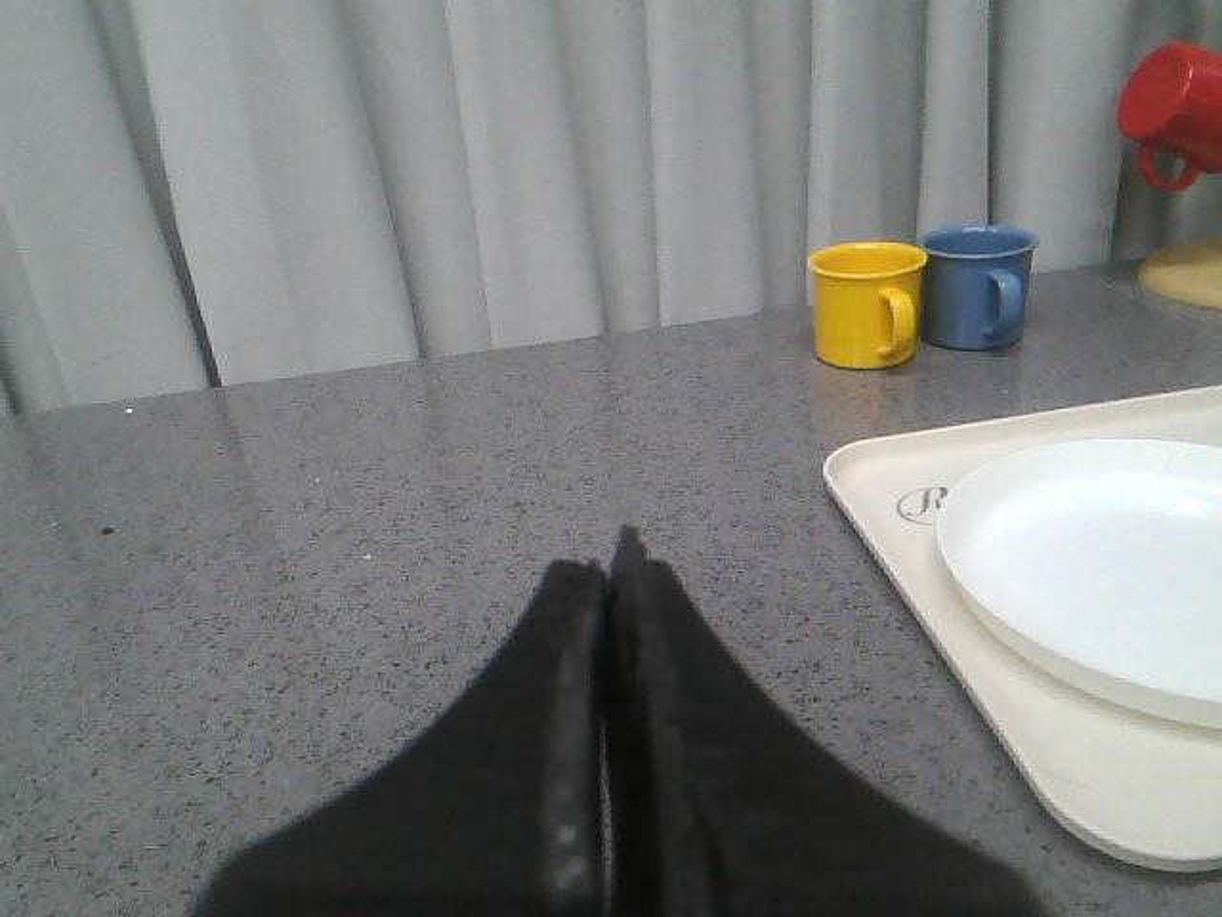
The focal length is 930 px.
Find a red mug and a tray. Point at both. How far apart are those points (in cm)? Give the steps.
Red mug: pixel (1173, 94), depth: about 62.5 cm
Tray: pixel (1131, 778), depth: about 30.5 cm
Difference across the image: about 38.8 cm
Depth difference = 62.5 - 30.5 = 32.0 cm
Total distance = sqrt(difference across the image^2 + depth difference^2) = sqrt(38.8^2 + 32.0^2) = 50.3 cm
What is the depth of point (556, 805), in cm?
6.7
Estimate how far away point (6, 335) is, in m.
0.70
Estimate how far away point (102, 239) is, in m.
0.67
